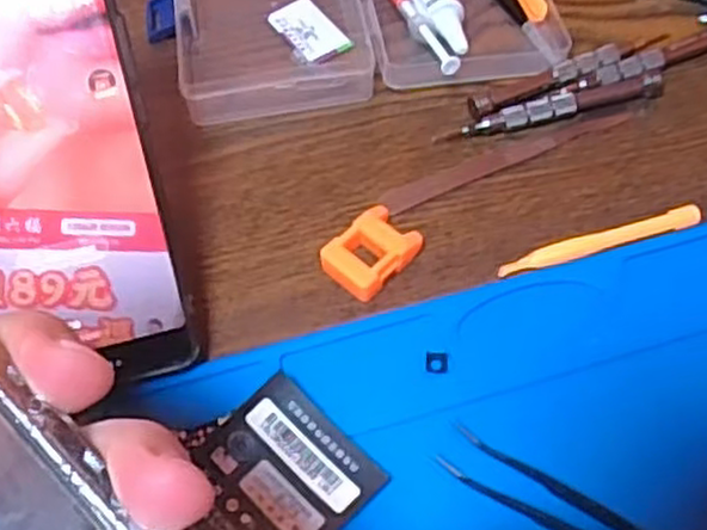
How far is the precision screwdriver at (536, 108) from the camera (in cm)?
37.5
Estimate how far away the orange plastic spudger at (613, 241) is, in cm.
33.6
